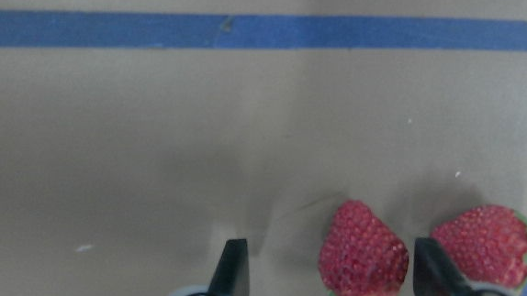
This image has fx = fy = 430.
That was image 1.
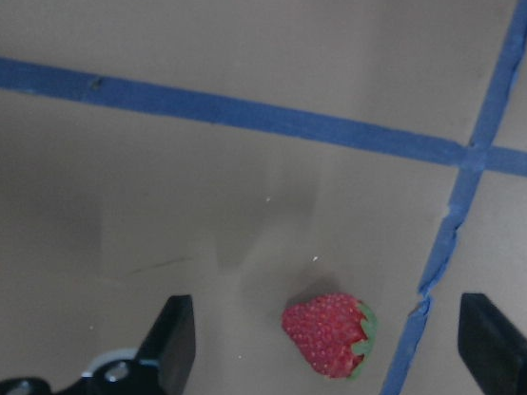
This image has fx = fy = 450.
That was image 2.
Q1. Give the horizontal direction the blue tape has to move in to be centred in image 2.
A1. right

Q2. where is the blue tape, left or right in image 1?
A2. left

